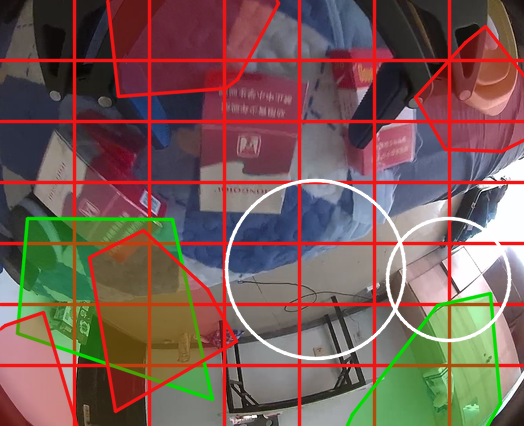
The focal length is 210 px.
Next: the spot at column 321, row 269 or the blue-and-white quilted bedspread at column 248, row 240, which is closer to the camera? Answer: the blue-and-white quilted bedspread at column 248, row 240
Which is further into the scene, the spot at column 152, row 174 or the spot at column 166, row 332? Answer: the spot at column 166, row 332
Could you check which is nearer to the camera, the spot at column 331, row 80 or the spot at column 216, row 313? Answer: the spot at column 331, row 80
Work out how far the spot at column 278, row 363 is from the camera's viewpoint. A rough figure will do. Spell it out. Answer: one hundred thirty-five centimetres
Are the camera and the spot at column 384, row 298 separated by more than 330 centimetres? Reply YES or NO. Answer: NO
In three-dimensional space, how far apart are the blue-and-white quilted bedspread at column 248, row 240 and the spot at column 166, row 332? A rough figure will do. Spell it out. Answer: one hundred eighty-three centimetres
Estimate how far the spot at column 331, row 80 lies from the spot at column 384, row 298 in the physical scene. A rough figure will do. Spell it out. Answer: one hundred eighty-four centimetres
